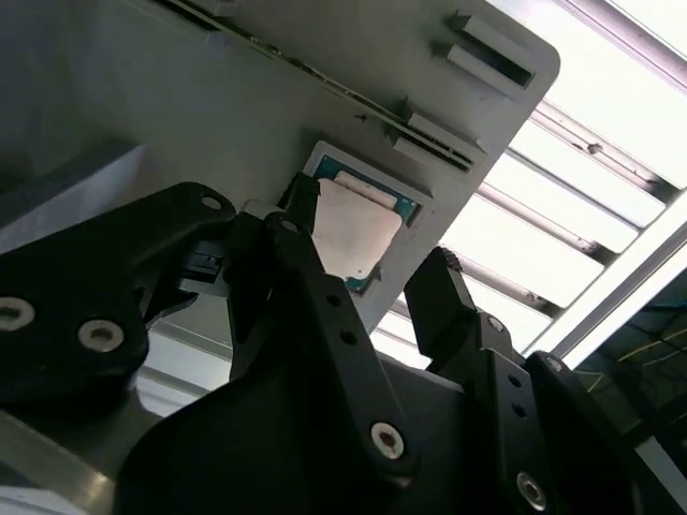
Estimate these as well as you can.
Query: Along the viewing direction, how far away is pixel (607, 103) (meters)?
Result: 0.183 meters
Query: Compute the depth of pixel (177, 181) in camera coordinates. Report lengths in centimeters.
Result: 19.6 centimeters
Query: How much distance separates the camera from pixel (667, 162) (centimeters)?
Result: 19.5 centimeters
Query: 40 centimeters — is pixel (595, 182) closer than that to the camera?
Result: Yes
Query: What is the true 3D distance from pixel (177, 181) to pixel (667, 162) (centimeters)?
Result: 22.7 centimeters
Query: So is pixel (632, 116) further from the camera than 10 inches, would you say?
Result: No
